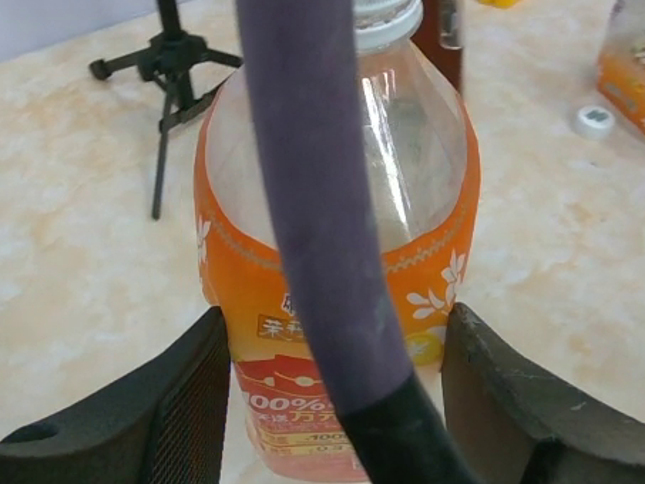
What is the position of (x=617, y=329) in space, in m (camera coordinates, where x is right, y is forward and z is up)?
(0.177, 0.364, -0.053)

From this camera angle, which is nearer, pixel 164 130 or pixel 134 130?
pixel 164 130

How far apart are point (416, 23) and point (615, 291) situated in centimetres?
32.2

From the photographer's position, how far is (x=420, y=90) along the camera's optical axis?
13.1 centimetres

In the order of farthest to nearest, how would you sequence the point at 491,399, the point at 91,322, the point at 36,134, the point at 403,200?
the point at 36,134 > the point at 91,322 > the point at 403,200 > the point at 491,399

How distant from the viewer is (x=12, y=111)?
49.9 cm

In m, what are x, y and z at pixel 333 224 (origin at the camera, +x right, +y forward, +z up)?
(0.002, 0.084, 0.002)

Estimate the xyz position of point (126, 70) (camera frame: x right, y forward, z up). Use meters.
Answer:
(-0.171, 0.539, 0.150)

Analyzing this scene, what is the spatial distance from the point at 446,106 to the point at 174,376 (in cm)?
8.2

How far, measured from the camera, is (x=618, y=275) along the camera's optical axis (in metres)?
0.391

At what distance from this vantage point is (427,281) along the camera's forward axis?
0.132m

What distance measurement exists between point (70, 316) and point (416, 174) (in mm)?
299

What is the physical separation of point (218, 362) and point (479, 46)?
20.37 inches

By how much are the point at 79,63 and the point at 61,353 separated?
30.1 centimetres

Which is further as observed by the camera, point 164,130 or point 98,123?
point 98,123

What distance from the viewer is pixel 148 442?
82 millimetres

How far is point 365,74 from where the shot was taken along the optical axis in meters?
0.121

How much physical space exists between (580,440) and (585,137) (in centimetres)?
46.1

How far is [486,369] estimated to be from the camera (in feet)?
0.338

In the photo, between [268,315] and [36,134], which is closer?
[268,315]

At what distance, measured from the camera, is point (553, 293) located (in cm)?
38.2

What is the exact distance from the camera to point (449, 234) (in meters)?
0.133

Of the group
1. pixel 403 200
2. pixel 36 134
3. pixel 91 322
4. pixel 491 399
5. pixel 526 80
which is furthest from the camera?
pixel 526 80
